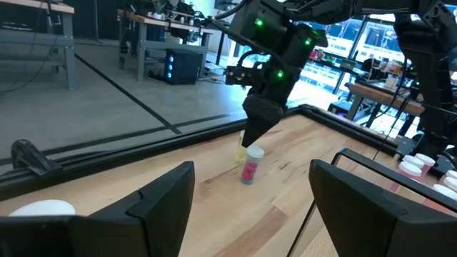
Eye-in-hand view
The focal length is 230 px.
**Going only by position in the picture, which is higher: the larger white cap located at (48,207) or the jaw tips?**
The jaw tips

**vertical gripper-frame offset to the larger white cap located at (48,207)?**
Down 2.8 in

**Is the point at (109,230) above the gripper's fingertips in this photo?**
No

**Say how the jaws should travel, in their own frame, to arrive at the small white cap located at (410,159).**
Right 11.1 in, down 4.5 in, forward 9.4 in

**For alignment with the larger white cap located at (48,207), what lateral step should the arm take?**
Left 6.4 in

